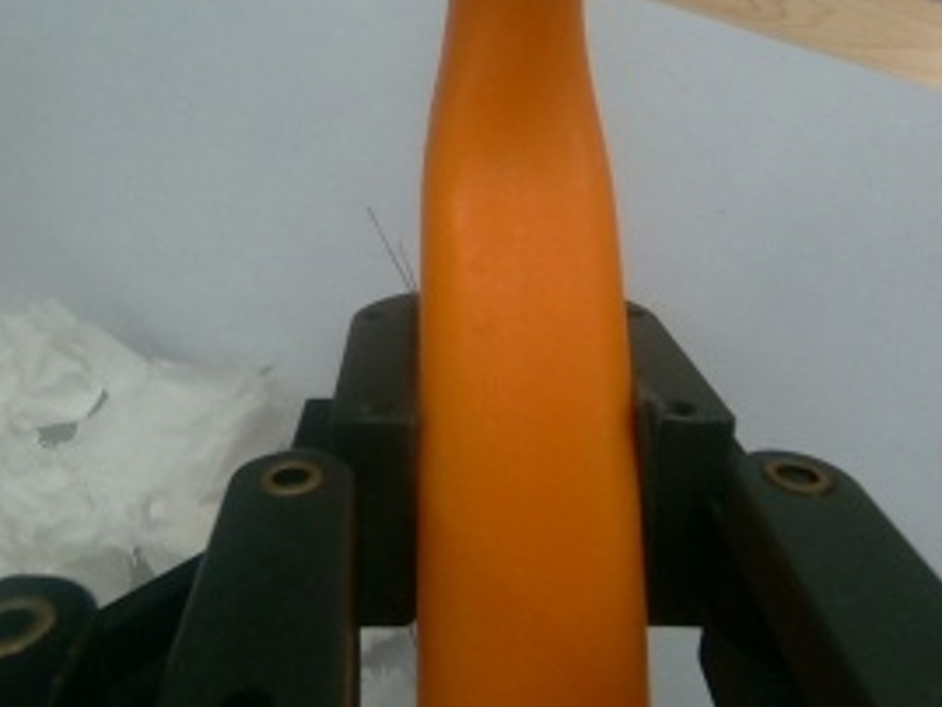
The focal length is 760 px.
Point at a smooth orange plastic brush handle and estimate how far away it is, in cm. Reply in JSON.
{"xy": [530, 607], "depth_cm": 7.3}
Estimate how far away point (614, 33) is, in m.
0.29
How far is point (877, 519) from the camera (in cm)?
6.6
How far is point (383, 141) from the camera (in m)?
0.26
